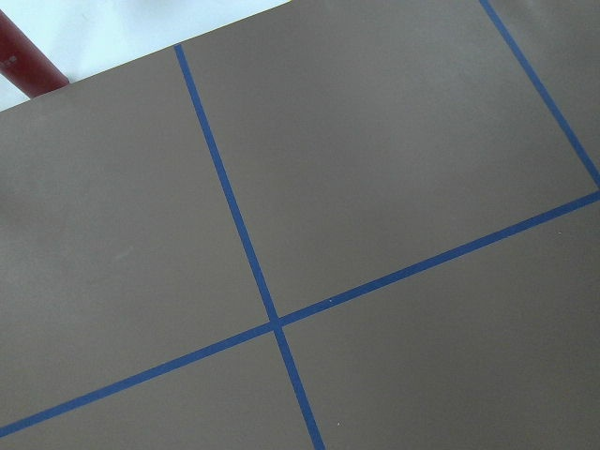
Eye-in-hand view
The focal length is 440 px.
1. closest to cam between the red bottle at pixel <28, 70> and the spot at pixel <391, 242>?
The spot at pixel <391, 242>
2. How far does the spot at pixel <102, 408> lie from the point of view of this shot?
About 47.1 centimetres
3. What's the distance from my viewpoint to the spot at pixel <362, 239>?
About 49.8 centimetres
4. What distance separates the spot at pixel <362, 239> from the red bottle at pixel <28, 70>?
About 53.7 centimetres
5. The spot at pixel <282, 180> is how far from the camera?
About 52.5 centimetres
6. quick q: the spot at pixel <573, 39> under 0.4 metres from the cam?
No
